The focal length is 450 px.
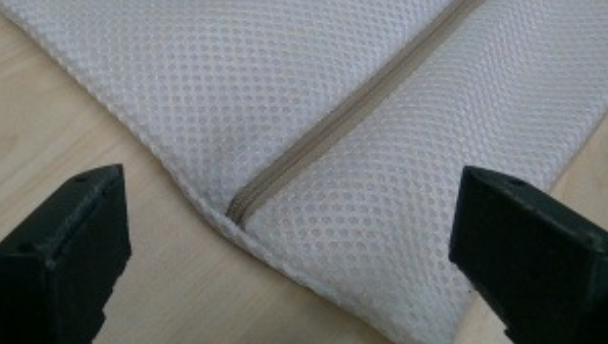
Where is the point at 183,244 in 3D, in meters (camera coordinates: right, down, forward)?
(-0.039, 0.023, 0.140)

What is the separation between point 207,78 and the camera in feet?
0.573

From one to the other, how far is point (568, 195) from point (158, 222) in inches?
5.75

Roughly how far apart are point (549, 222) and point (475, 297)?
78mm

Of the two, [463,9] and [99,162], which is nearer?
[99,162]

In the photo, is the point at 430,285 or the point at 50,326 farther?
the point at 430,285

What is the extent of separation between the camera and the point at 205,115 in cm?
16.6

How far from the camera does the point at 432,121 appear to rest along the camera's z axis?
18.0cm

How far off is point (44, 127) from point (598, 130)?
0.216 metres

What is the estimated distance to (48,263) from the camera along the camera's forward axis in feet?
0.194

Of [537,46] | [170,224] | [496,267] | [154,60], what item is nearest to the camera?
[496,267]

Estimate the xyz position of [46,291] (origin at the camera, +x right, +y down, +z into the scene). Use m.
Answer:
(-0.036, 0.017, 0.059)

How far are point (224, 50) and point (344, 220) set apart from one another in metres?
0.088

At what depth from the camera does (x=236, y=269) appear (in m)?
0.139

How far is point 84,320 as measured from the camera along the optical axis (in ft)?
0.229

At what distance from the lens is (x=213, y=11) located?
194mm

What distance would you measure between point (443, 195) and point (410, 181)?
0.039ft

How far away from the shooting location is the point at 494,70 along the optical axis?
0.657 ft

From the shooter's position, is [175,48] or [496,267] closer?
[496,267]

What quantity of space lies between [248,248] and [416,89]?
9.8 cm

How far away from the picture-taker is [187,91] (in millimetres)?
170

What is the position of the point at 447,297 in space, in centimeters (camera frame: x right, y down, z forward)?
(4.4, 3.9, 14.4)

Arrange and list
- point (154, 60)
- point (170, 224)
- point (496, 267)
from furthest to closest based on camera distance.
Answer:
point (154, 60) > point (170, 224) > point (496, 267)
